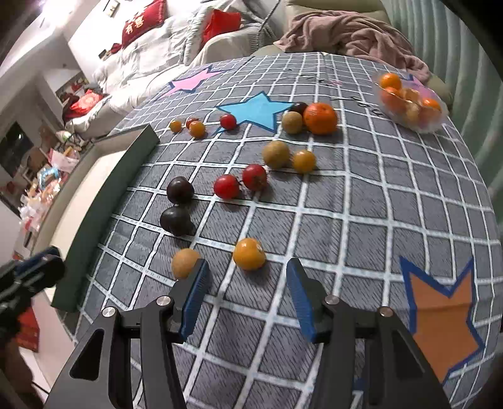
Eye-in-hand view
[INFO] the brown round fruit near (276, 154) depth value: 7 inches.
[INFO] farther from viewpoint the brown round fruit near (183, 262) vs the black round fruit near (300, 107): The black round fruit.
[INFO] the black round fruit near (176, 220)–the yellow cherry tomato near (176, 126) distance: 7 inches.
